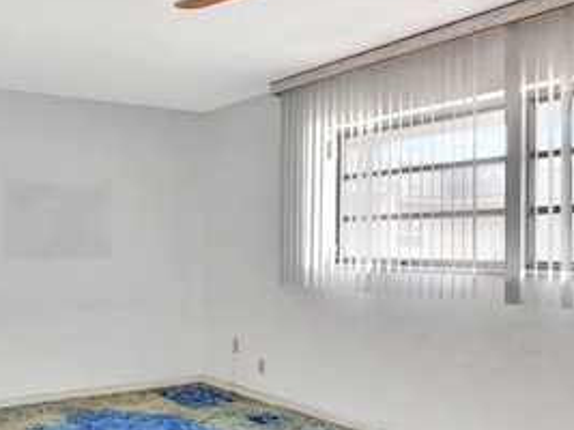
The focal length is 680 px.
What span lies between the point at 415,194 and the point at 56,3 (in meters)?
2.31

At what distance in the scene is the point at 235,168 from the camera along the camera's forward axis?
5793 millimetres

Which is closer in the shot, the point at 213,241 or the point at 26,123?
the point at 26,123

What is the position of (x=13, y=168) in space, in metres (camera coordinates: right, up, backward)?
(-2.09, 0.36, -4.99)

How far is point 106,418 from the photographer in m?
4.63

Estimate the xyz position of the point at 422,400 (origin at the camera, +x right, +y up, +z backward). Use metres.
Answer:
(0.80, -1.15, -4.30)

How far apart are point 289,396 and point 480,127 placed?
243 cm

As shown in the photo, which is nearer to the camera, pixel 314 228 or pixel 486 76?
pixel 486 76

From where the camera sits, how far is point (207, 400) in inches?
209

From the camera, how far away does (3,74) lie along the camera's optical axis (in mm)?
4590

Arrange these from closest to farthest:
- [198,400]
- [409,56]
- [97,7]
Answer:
[97,7]
[409,56]
[198,400]

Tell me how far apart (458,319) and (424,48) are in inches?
61.5

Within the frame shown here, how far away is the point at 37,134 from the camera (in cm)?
514

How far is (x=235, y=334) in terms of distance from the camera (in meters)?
5.73

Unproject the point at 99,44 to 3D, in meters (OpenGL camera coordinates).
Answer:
(-1.13, 1.02, -4.05)

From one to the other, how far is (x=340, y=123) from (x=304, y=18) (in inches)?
42.5

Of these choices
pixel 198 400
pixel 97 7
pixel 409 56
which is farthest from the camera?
pixel 198 400

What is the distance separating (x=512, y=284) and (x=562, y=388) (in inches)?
22.1

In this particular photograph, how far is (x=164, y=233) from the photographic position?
5.88 m

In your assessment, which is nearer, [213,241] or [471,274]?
[471,274]

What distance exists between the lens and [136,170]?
5721 millimetres

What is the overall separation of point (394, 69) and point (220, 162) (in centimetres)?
201

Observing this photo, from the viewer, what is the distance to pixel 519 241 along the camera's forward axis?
3.76 m
